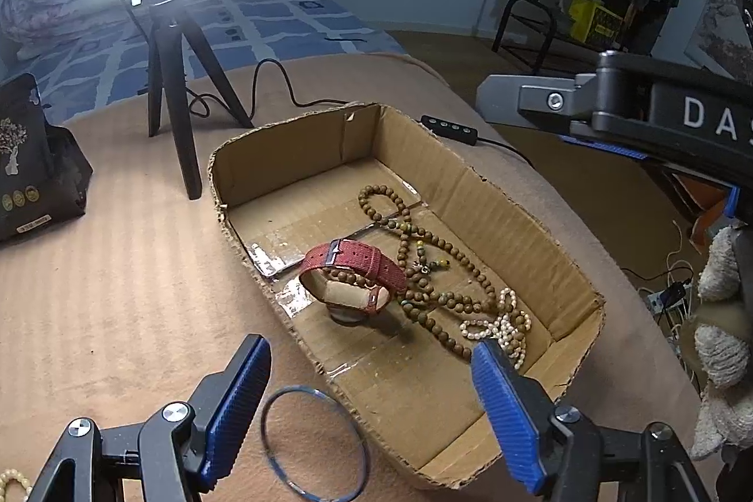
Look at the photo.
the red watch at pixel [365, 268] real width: 6 centimeters
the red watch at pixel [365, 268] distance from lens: 19 centimeters
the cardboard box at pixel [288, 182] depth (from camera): 30 centimeters
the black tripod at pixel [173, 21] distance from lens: 21 centimeters
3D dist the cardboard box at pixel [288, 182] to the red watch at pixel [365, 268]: 14 centimeters
